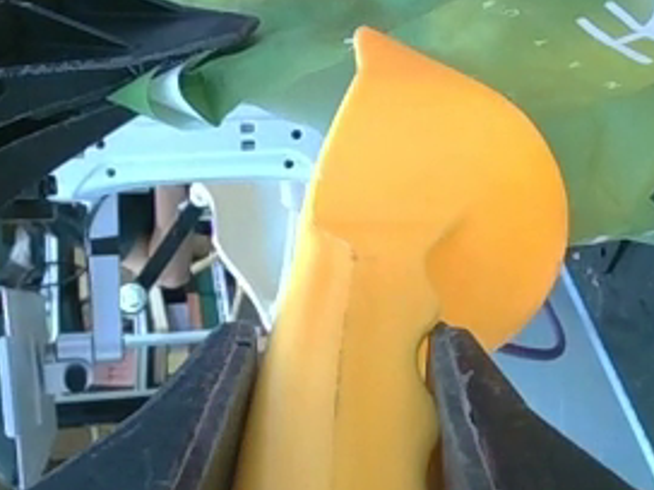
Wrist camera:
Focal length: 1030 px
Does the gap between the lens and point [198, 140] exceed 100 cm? no
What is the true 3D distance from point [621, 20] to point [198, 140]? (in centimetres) about 38.2 cm
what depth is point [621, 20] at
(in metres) about 0.262 m
